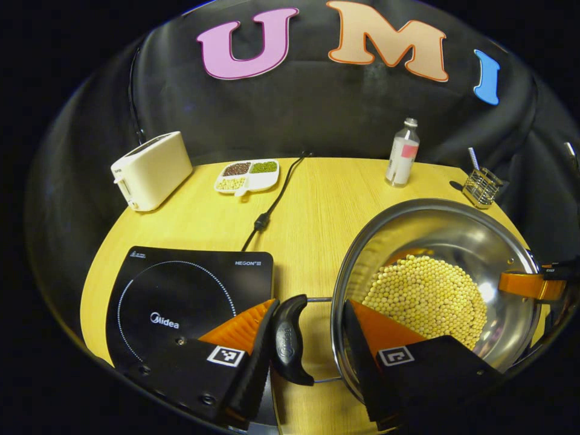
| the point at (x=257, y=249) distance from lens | 29.5cm |
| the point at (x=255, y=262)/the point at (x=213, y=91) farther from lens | the point at (x=213, y=91) |
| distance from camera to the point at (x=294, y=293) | 23.3cm |
